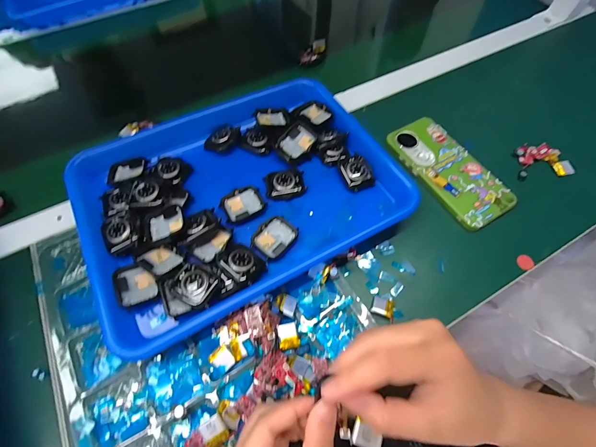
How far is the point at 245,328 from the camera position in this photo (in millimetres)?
274

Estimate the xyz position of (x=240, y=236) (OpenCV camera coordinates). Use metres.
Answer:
(-0.060, 0.013, 0.318)

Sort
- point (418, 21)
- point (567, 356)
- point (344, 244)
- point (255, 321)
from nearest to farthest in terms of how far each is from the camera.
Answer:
point (255, 321)
point (344, 244)
point (567, 356)
point (418, 21)

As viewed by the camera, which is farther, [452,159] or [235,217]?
[452,159]

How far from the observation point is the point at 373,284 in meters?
0.312

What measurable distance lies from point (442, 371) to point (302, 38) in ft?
6.581

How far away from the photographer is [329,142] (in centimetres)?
36.4

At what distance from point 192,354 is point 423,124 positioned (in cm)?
38.5

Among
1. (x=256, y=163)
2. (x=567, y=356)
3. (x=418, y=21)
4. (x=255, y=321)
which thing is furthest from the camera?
(x=418, y=21)

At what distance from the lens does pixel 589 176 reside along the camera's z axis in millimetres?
367

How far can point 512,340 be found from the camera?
59.5 centimetres

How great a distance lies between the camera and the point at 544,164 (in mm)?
379

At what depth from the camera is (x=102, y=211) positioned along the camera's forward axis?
323 millimetres

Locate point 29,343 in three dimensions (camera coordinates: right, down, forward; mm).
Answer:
(-279, 125, 315)

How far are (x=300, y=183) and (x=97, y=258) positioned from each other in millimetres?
214

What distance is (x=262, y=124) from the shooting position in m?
0.378

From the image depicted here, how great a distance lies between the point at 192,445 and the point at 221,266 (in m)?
0.144

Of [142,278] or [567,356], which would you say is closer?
[142,278]

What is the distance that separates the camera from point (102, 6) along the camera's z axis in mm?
566

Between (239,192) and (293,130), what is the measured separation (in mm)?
104

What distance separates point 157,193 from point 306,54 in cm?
33.0

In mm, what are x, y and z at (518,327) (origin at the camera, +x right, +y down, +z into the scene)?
(423, 200, 579)

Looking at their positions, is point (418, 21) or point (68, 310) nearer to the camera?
point (68, 310)
